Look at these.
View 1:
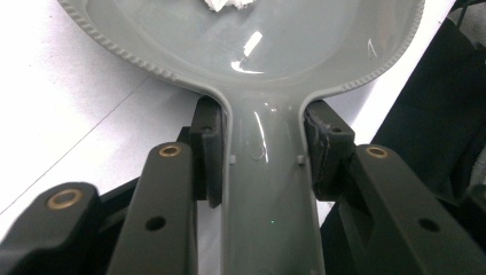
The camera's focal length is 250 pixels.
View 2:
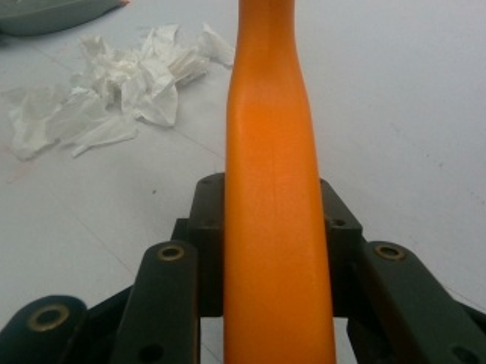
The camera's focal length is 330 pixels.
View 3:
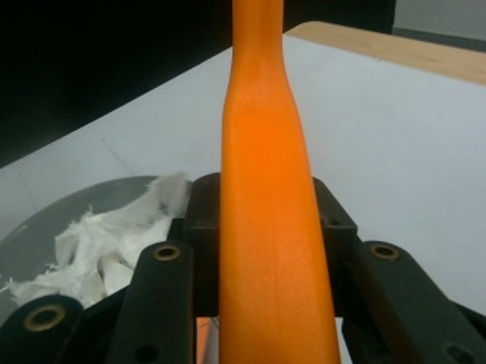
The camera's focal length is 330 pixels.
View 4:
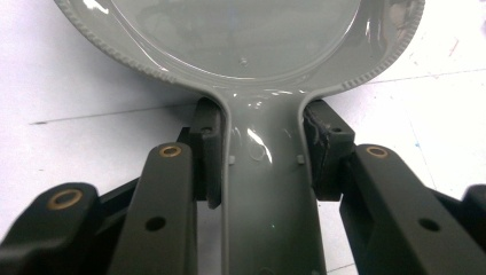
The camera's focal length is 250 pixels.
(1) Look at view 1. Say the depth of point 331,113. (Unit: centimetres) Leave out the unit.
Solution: 9.1
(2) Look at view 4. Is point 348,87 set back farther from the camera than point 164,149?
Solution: Yes.
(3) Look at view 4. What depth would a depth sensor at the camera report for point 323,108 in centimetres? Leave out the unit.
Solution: 9.8
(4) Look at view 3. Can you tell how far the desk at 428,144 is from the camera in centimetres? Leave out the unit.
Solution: 28.3
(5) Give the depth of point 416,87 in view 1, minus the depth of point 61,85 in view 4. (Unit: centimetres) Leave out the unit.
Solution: 14.4
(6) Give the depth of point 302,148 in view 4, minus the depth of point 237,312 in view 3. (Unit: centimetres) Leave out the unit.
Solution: 2.6
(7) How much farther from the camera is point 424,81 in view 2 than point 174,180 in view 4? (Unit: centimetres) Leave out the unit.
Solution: 18.4
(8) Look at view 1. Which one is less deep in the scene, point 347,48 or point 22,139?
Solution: point 22,139
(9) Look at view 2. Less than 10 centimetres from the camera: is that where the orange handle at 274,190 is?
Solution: Yes.
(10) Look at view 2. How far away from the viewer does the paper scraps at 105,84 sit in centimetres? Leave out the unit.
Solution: 26.0
